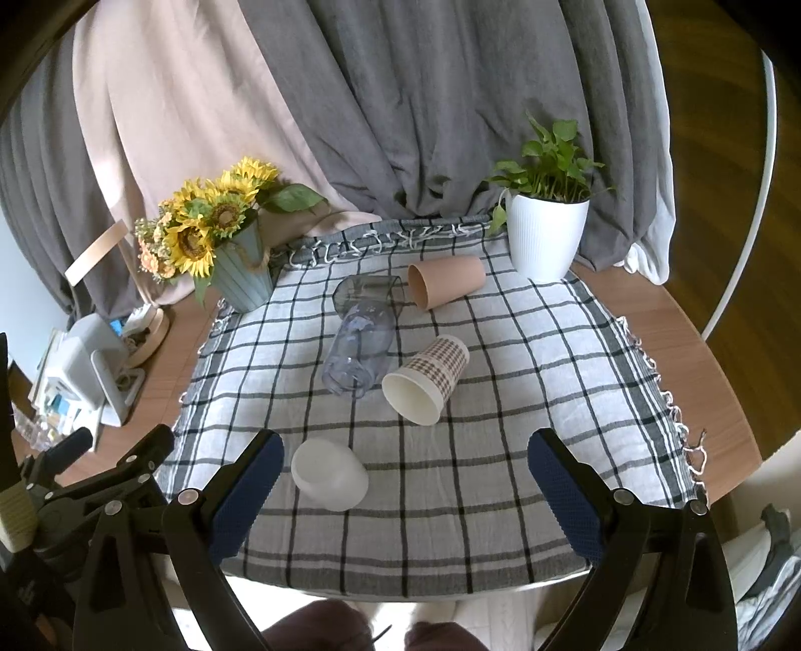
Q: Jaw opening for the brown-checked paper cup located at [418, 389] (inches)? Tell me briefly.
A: I'd estimate 2.3 inches.
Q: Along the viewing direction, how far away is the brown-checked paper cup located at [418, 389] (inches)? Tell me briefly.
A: It's roughly 12.0 inches from the lens.
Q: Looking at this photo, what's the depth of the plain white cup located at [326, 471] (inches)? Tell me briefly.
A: Approximately 10.0 inches.
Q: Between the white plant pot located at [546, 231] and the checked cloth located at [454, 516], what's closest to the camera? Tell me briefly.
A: The checked cloth is in front.
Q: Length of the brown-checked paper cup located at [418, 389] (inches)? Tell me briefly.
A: around 4.1 inches
